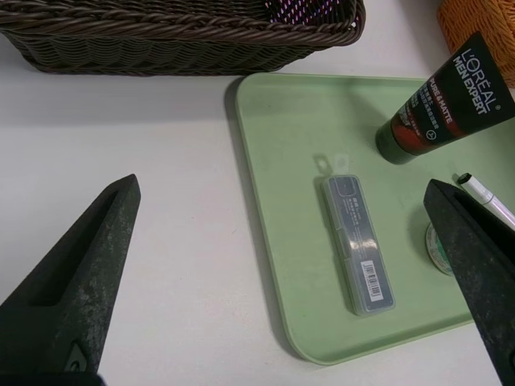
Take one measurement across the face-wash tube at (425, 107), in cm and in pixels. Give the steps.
Actual size: about 12.3 cm
Edge pixels: (376, 132), (498, 72)
Apparent size = sqrt((498 - 376)^2 + (132 - 72)^2) = 136 px
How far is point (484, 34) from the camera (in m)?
0.441
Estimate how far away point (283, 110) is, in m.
0.379
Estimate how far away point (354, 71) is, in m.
0.436
